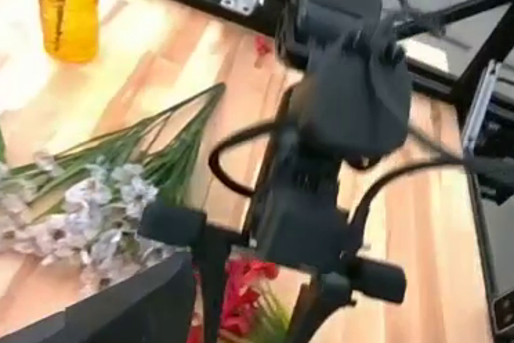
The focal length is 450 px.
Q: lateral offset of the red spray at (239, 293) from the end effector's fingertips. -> The left/right gap between the gripper fingers and the red spray at (239, 293) measures 8.8 centimeters to the left.
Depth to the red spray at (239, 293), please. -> The depth of the red spray at (239, 293) is 41.7 centimeters.
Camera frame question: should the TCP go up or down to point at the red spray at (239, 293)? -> To face the red spray at (239, 293) head-on, the arm should shift in its camera frame down.
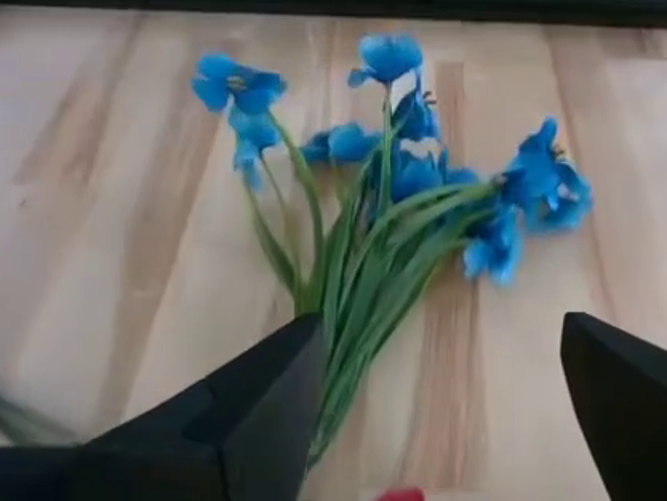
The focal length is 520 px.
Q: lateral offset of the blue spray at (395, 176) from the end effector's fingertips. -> The left/right gap between the gripper fingers and the blue spray at (395, 176) measures 1.6 centimeters to the left.
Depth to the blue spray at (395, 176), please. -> The depth of the blue spray at (395, 176) is 23.1 centimeters.
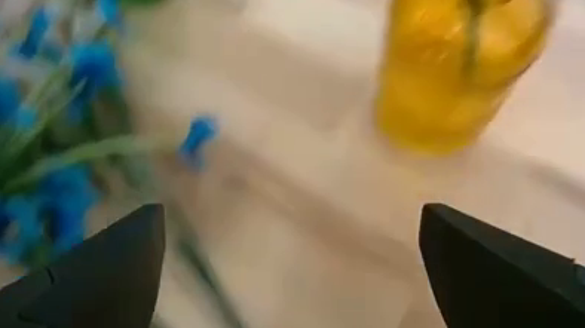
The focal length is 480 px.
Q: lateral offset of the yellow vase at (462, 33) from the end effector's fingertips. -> The left/right gap between the gripper fingers and the yellow vase at (462, 33) measures 6.5 centimeters to the right.
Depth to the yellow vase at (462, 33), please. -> The depth of the yellow vase at (462, 33) is 17.9 centimeters.
